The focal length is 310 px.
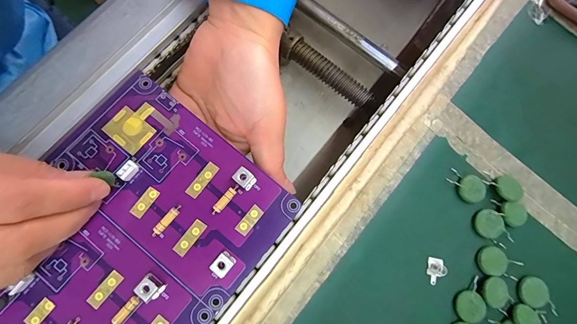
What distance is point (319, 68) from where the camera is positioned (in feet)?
0.967

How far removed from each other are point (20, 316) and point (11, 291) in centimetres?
1.8

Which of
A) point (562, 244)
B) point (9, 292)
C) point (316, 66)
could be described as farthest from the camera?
point (316, 66)

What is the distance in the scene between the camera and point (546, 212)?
0.640 ft

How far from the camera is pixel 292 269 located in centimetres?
17.6

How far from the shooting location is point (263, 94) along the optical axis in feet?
0.611

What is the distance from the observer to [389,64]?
0.300 metres

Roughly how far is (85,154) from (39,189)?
0.057 m

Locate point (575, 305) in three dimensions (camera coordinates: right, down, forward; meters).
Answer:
(0.171, 0.086, 0.184)

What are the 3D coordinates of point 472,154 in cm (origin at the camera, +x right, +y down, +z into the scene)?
(11.8, -0.4, 19.7)

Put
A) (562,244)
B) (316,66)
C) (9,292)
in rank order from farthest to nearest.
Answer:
(316,66) → (562,244) → (9,292)

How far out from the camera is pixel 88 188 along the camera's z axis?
6.50 inches

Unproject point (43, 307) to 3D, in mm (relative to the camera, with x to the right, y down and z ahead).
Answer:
(-141, 84, 178)

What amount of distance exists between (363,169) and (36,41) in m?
0.390

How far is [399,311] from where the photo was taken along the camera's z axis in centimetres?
17.9

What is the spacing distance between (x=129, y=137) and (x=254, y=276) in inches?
4.75

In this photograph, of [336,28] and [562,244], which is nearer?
[562,244]

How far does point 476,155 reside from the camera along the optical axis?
0.647ft

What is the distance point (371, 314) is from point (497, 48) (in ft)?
0.647

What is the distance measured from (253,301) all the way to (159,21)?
0.190 metres

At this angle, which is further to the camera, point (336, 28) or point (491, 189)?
point (336, 28)

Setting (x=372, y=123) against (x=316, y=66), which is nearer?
(x=372, y=123)

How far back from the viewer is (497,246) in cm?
18.5
